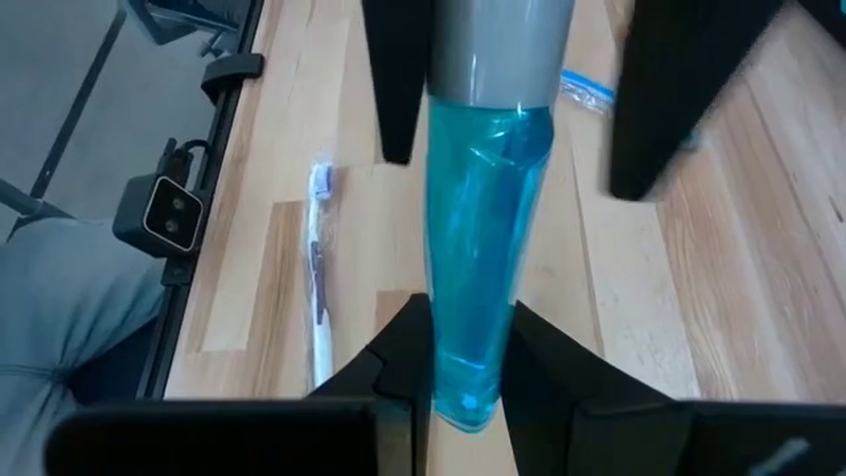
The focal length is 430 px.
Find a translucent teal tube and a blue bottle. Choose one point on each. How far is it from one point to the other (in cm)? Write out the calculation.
Translucent teal tube: at (489, 143), depth ~ 6.5 cm
Blue bottle: at (500, 37), depth ~ 5.7 cm
Offset in the image plane ~ 1.2 cm
Depth offset = 6.5 - 5.7 = 0.8 cm
Total distance = sqrt(offset in the image plane**2 + depth offset**2) = sqrt(1.2**2 + 0.8**2) = 1.4 cm
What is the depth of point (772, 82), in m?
0.284
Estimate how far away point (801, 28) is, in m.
0.297
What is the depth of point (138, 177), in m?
0.290
